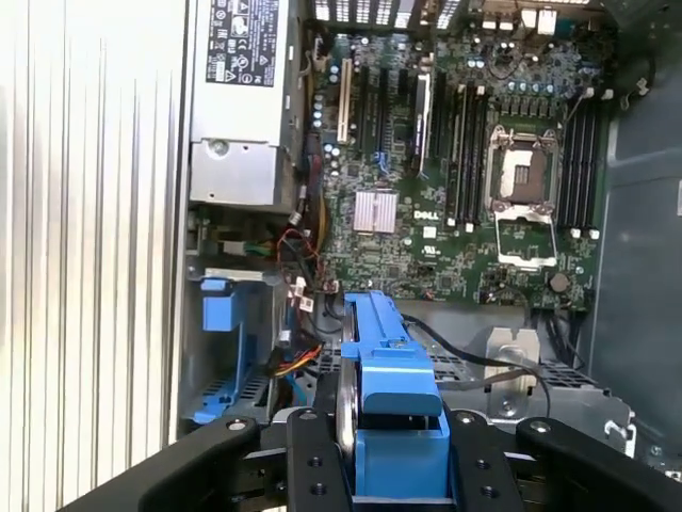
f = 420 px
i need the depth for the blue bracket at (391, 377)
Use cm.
9.9
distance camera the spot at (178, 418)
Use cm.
31.7
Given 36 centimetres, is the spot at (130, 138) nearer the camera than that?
No.
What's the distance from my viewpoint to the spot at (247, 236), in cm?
38.3
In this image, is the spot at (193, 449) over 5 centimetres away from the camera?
Yes.
